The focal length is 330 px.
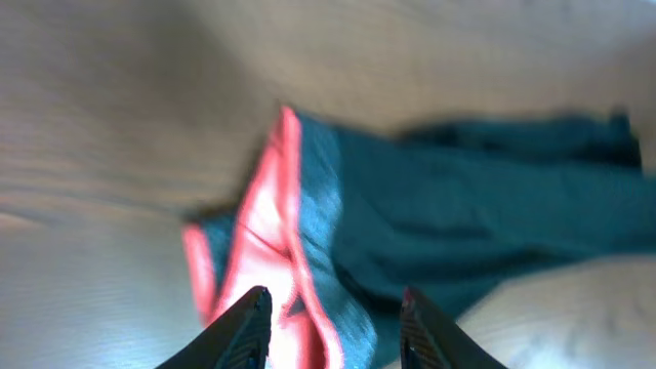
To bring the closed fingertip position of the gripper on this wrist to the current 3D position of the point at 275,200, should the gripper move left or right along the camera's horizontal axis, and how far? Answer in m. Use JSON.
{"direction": "left", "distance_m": 0.045}

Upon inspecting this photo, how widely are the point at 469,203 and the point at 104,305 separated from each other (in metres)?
0.349

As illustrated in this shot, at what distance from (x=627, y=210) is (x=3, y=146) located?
719mm

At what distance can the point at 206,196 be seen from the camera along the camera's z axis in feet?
0.841

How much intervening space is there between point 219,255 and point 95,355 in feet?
0.322

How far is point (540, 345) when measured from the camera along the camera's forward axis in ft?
1.299

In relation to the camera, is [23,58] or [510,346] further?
[510,346]

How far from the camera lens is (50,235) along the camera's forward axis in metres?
0.213

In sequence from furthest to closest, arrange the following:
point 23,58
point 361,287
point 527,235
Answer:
point 527,235 > point 361,287 > point 23,58

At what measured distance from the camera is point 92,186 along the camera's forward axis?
226 millimetres

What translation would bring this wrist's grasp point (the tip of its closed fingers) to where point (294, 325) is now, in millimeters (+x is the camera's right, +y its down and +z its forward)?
(-28, 82, 178)

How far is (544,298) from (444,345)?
437 mm

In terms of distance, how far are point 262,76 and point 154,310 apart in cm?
20.1

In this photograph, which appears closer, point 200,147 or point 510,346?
point 200,147

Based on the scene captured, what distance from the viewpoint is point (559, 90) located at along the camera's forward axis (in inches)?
18.45

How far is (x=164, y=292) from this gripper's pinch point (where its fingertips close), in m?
0.190

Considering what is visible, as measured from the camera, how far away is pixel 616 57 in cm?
54.8

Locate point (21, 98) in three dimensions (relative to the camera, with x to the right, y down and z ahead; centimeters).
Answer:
(-20.2, -5.6, 21.5)

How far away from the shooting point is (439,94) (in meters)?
0.370

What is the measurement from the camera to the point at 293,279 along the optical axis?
27.7cm

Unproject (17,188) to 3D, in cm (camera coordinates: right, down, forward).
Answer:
(-19.9, 0.2, 20.9)

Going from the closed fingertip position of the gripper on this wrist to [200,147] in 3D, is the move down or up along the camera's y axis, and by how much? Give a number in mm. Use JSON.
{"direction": "up", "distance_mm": 63}

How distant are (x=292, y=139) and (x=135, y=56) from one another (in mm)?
133

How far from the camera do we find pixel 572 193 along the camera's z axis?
1.468 ft

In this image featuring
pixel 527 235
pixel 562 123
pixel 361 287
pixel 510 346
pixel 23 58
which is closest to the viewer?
pixel 23 58

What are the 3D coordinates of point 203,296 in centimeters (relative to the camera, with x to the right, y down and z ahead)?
(-9.5, 8.3, 24.7)

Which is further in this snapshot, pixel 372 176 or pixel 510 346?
pixel 510 346
